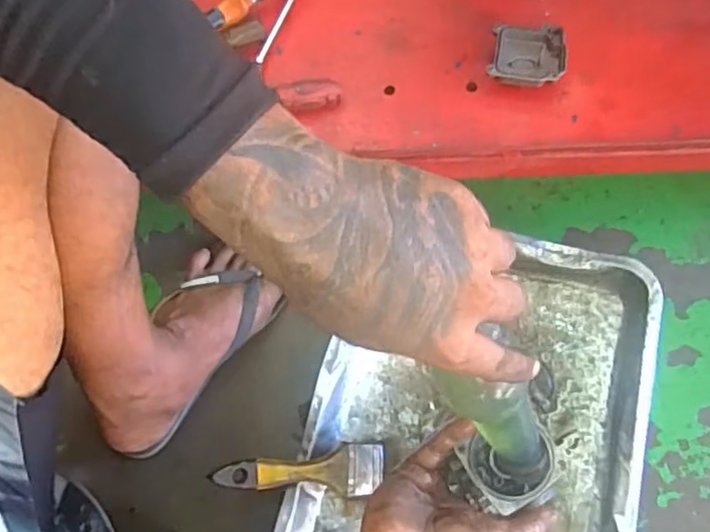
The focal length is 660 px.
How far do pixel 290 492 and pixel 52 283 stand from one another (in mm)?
284

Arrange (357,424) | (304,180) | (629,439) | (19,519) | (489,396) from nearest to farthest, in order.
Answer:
(304,180), (489,396), (19,519), (629,439), (357,424)

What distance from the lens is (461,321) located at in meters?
0.282

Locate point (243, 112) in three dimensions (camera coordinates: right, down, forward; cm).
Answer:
(-4.2, -5.8, 25.1)

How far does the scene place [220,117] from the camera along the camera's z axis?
0.246m

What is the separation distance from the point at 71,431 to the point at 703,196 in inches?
26.92

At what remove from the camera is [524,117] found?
0.577 meters

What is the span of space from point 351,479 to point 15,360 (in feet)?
1.010

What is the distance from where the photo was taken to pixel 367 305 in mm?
275

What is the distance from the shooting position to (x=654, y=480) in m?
0.603

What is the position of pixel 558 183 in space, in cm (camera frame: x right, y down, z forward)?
(22.2, -8.9, 70.5)

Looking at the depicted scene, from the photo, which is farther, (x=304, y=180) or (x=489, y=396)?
(x=489, y=396)

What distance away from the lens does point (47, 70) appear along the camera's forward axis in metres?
0.250

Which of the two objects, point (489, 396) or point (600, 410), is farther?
point (600, 410)

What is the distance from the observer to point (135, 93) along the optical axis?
9.31 inches

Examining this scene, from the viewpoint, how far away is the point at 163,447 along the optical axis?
64.4cm

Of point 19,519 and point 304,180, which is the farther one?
point 19,519

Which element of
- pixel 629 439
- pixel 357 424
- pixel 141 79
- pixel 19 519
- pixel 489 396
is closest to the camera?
pixel 141 79

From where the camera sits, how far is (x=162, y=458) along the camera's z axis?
0.643 metres

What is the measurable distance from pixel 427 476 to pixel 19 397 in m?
0.266

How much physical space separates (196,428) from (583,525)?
1.240 ft

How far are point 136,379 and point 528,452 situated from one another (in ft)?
1.069

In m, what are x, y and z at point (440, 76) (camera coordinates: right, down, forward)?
(0.079, -0.172, 0.598)
